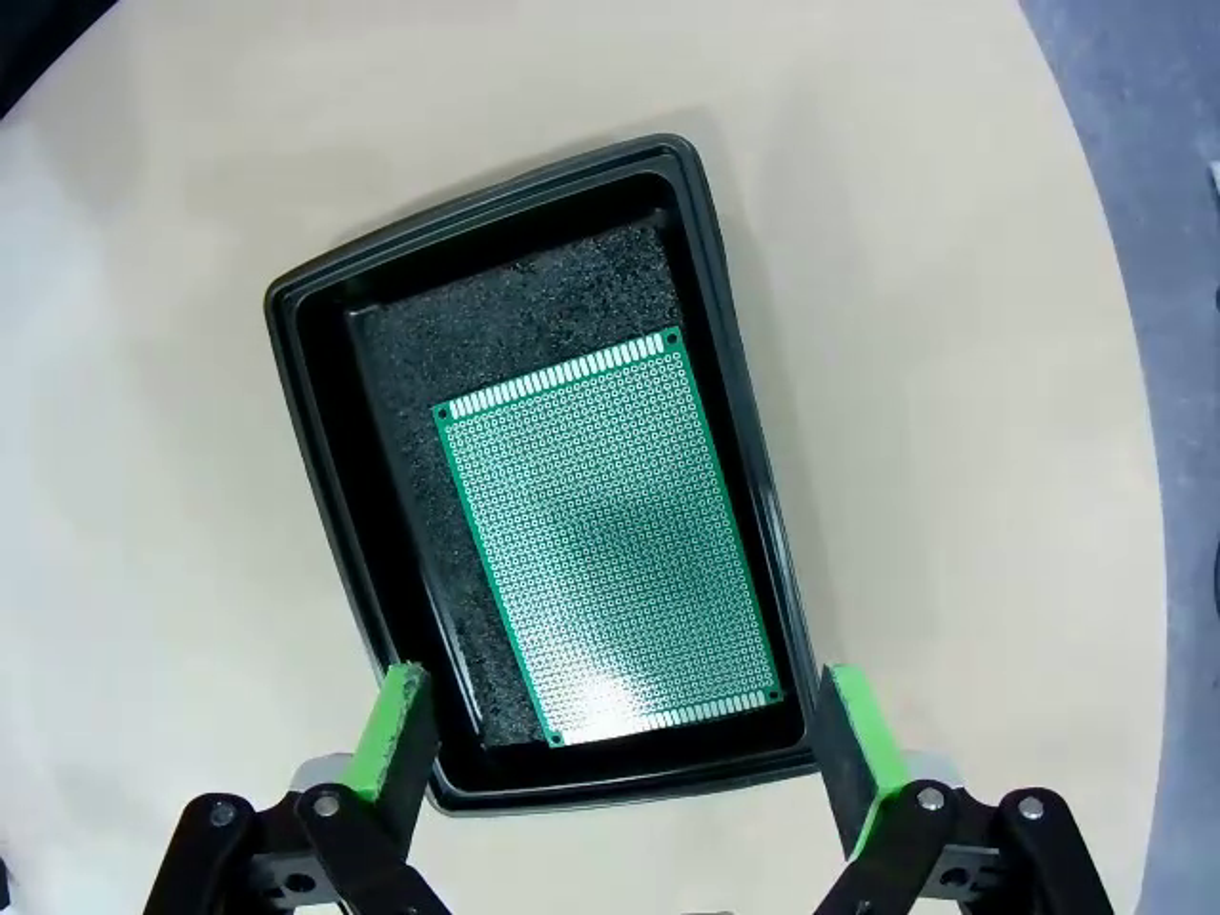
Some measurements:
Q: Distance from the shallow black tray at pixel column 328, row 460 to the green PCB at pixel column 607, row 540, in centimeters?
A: 9.2 cm
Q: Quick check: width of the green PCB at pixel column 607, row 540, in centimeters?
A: 8.0 cm
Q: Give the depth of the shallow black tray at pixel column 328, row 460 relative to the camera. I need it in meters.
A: 0.204 m
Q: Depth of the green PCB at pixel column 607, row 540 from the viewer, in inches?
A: 8.2 in
